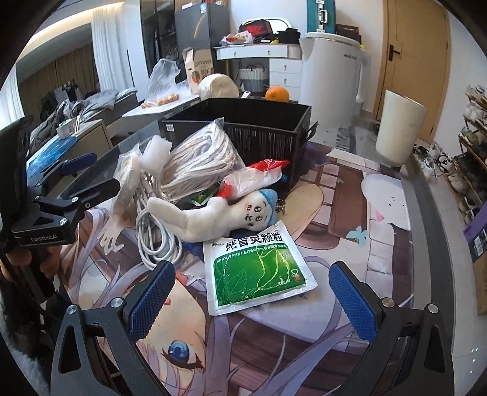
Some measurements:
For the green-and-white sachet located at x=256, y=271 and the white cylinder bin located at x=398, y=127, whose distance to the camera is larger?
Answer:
Comparing how far the green-and-white sachet located at x=256, y=271 and the white cylinder bin located at x=398, y=127 are from the camera, the farther is the white cylinder bin.
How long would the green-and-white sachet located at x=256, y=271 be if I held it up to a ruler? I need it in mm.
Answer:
In the real world, the longest dimension of the green-and-white sachet located at x=256, y=271 is about 80 mm.
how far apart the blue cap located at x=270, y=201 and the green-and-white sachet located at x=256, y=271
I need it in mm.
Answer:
The Euclidean distance from the blue cap located at x=270, y=201 to the green-and-white sachet located at x=256, y=271 measures 60 mm.
